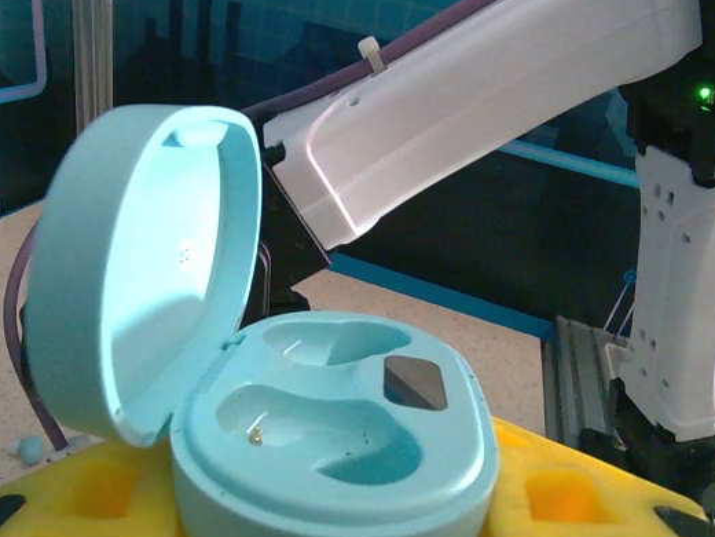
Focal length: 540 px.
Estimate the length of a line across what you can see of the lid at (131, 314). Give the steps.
Real span: about 3.8 cm
Edge pixels: (107, 436), (173, 106)
Apparent span = sqrt((173 - 107)^2 + (436 - 106)^2) = 337 px
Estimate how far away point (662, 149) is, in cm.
28.1
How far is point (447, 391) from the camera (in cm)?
7.3
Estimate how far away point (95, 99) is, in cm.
79.5
